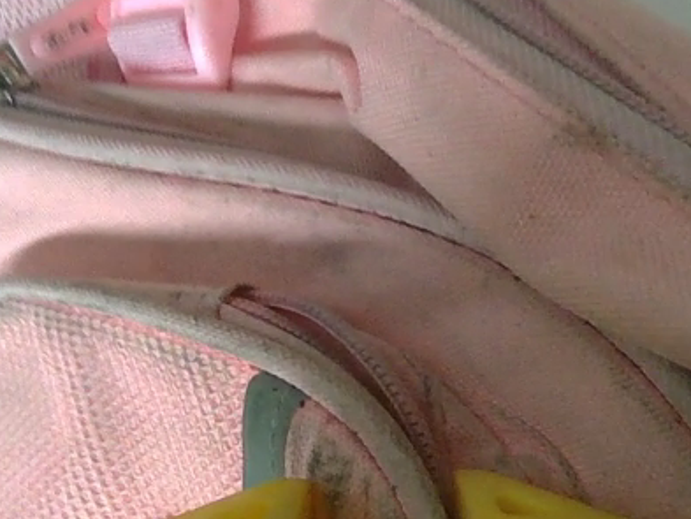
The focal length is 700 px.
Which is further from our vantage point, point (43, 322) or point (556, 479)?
point (43, 322)

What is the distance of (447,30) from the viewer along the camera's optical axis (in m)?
0.095

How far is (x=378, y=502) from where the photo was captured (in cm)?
8.4

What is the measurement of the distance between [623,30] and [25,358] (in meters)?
0.107

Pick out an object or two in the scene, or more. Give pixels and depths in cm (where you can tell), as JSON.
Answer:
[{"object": "backpack", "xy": [505, 178], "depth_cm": 9.3}, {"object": "pink buckle", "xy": [171, 0]}]

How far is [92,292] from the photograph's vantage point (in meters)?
0.112

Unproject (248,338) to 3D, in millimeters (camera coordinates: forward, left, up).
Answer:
(98, 13, -11)

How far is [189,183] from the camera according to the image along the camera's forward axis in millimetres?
117

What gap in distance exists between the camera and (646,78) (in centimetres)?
8.7

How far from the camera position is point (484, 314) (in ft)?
0.323

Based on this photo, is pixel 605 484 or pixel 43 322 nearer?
pixel 605 484

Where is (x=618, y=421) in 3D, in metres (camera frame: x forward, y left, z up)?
(0.088, -0.035, -0.021)

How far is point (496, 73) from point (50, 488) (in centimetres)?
9.8

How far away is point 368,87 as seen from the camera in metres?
0.106

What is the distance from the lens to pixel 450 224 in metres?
0.101

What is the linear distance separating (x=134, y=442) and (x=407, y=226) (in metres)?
0.054

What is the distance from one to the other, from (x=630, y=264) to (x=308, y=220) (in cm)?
4.8
